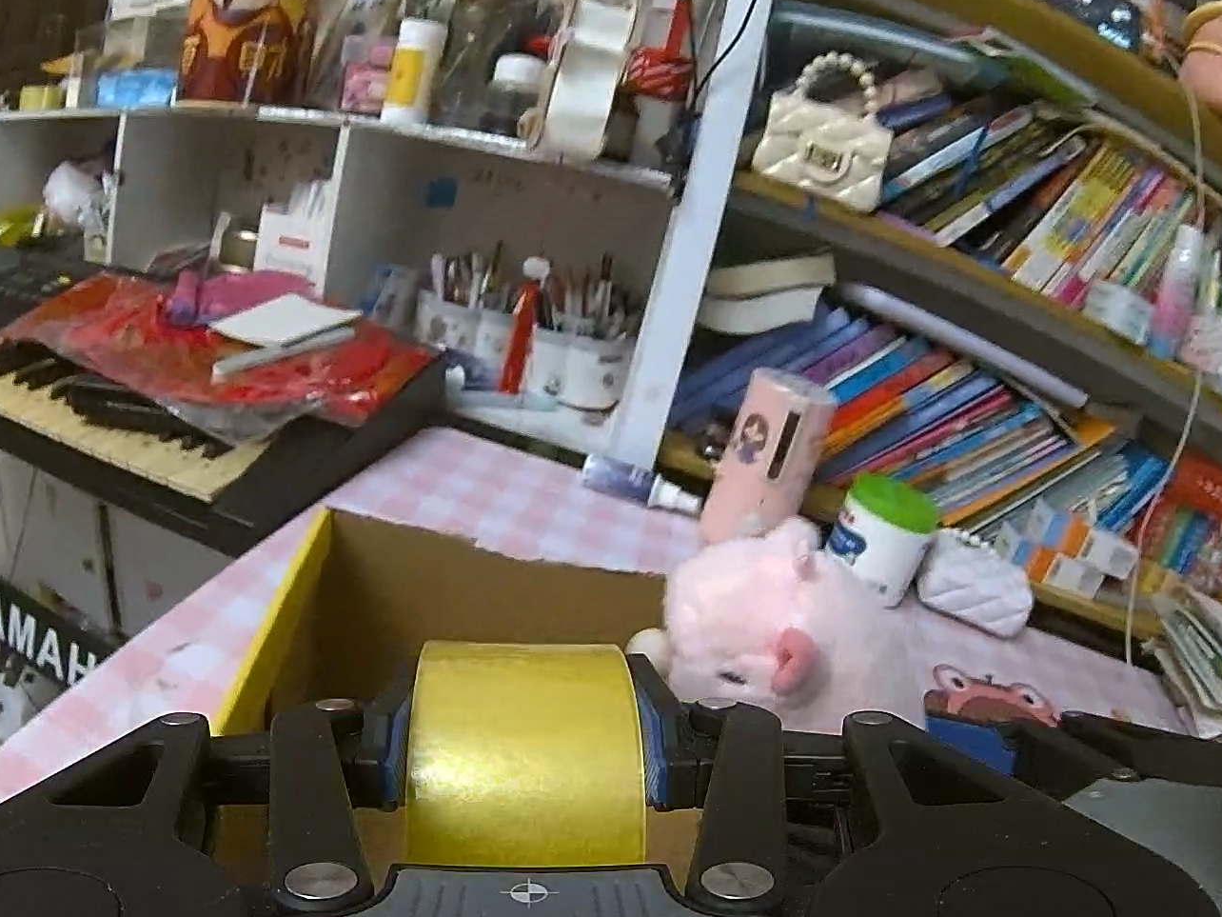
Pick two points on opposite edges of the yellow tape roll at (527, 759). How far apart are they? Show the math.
Actual span ~ 3.6 cm
Edge pixels: (408, 752), (644, 759)
Span in pixels = sqrt((644 - 408)**2 + (759 - 752)**2) = 236 px
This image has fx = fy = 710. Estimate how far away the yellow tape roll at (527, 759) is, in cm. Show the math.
Depth = focal length * actual span / span in pixels = 710 * 3.6 / 236 = 10.8 cm
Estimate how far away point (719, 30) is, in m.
0.55
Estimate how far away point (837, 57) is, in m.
0.55
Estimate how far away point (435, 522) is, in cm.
59.1
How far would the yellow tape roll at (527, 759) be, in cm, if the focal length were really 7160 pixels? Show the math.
Depth = focal length * actual span / span in pixels = 7160 * 3.6 / 236 = 109.2 cm
